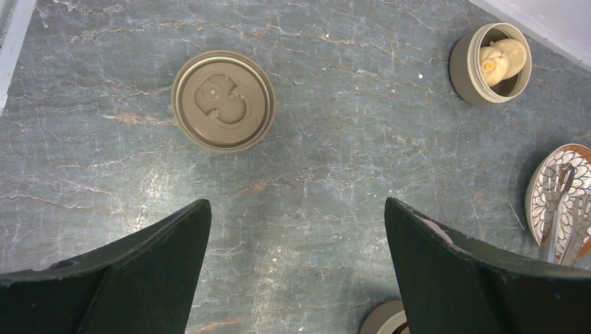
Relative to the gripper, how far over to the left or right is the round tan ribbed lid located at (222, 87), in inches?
left by 3.4 inches

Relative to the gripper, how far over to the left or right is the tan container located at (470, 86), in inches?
right by 10.0 inches

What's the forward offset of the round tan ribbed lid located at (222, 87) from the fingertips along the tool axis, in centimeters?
about 21.7 centimeters

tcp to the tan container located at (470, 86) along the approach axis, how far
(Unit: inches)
about 11.4 inches

